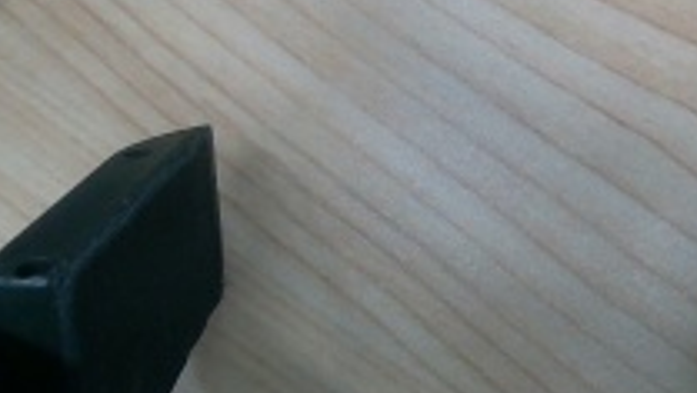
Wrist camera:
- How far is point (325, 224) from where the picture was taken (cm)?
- 10.7 centimeters.
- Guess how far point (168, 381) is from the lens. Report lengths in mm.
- 81 millimeters.
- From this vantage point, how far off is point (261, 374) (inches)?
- 3.9 inches.
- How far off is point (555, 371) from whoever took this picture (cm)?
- 9.5 centimeters.
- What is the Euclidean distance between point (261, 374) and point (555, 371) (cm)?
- 3.9 centimeters.
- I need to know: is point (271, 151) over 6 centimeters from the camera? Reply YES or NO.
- YES.
